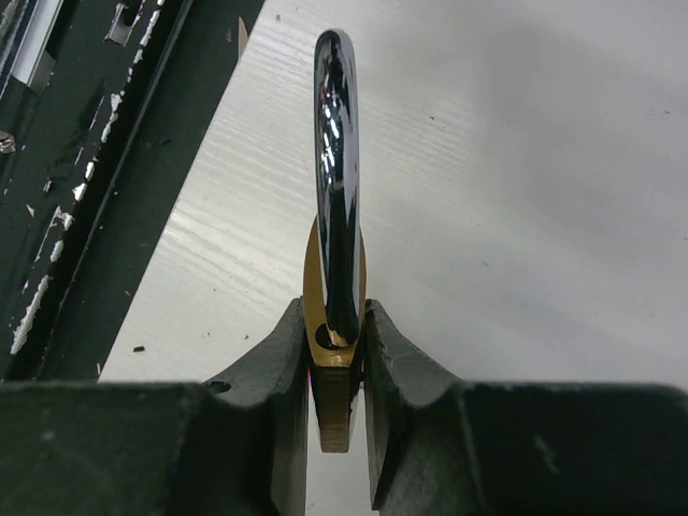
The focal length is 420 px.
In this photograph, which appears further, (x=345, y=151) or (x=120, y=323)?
(x=120, y=323)

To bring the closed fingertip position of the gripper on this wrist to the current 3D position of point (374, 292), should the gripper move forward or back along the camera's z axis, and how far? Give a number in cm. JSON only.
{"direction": "forward", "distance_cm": 5.7}

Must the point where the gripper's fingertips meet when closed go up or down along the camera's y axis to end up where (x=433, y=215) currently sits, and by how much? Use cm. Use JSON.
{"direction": "up", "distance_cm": 3.8}

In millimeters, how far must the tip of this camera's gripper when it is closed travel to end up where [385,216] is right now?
69

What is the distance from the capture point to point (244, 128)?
8.13 inches

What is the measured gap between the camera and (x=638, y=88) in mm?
189

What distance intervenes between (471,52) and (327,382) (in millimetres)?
170

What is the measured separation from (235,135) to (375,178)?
0.07 metres

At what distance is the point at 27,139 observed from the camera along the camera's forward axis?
213mm

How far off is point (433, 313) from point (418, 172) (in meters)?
0.07

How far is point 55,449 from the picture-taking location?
3.1cm

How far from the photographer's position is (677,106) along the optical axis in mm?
189

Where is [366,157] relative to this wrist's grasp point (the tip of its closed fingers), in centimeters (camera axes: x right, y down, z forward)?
(1.2, -6.6, 5.3)

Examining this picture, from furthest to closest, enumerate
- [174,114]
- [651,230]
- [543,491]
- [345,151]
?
[174,114] > [651,230] > [345,151] > [543,491]

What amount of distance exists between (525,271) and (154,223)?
0.642 feet

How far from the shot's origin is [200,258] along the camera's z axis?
213 mm

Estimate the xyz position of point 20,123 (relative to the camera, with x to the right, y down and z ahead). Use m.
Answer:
(-0.166, -0.070, 0.213)

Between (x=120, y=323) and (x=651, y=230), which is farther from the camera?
(x=120, y=323)

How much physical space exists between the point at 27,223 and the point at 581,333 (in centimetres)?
28.5

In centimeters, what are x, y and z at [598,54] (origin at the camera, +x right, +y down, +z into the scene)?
(11.6, -9.4, 19.0)

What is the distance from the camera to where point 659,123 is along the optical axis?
19.0 centimetres

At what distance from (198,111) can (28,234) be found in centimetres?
11.0

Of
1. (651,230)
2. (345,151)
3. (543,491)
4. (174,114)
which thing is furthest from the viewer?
(174,114)

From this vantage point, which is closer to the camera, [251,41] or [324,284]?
[324,284]

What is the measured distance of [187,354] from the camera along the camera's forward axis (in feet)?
0.71

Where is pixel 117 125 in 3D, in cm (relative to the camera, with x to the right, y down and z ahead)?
(-11.6, -6.9, 21.4)

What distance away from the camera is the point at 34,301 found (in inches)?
8.67
